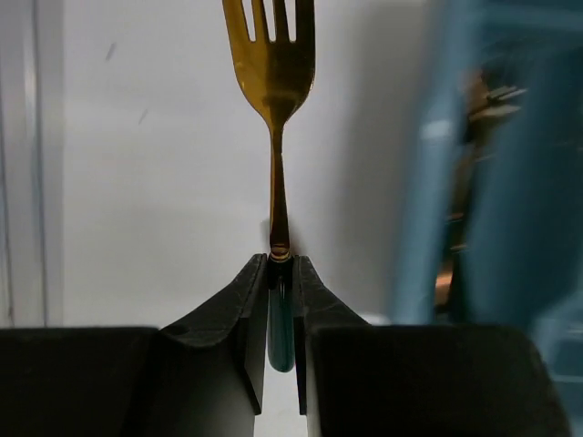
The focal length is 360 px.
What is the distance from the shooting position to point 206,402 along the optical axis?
0.189 feet

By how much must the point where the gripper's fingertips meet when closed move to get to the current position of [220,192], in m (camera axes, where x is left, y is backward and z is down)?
(0.054, -0.143, -0.042)

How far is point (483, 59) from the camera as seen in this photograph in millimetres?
263

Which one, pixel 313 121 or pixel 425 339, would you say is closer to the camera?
pixel 425 339

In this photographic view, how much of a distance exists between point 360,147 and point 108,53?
8.16 inches

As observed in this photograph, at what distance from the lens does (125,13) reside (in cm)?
26.3

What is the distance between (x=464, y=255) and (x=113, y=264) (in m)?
0.299

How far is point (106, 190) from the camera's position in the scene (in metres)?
0.287

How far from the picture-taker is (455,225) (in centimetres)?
29.8

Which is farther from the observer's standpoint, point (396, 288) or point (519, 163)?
point (396, 288)

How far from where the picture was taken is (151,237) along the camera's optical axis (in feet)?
0.973

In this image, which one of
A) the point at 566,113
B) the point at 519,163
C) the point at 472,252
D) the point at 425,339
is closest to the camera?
the point at 425,339

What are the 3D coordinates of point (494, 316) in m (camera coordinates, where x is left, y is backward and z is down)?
(-0.169, -0.299, 0.079)

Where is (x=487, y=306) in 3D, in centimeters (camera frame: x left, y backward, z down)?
(-16.7, -30.5, 7.1)

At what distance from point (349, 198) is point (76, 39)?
243 mm

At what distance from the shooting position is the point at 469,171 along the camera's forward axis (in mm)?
289

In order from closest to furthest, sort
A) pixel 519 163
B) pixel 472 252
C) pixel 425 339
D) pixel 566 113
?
1. pixel 425 339
2. pixel 566 113
3. pixel 519 163
4. pixel 472 252

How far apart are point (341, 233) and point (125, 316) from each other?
7.91 inches

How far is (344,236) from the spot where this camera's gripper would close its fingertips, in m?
0.164

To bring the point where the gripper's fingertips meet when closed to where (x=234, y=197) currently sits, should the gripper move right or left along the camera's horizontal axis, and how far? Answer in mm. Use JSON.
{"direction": "left", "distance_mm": 43}

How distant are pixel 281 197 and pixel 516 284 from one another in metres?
0.238

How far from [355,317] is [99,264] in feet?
0.919

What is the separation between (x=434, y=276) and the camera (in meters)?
0.309

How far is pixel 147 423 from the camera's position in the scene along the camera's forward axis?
38mm

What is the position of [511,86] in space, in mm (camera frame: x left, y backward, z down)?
(-166, -269, -104)

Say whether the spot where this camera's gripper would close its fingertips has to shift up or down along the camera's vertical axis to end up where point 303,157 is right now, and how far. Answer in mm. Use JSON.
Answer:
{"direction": "up", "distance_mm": 70}

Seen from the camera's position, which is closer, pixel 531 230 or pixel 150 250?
pixel 531 230
